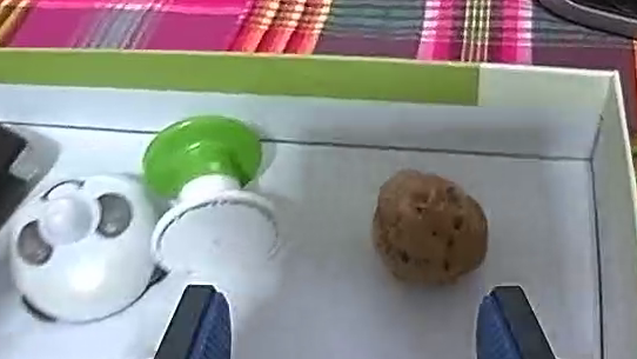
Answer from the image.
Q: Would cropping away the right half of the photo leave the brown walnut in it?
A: no
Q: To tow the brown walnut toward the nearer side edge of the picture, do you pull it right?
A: yes
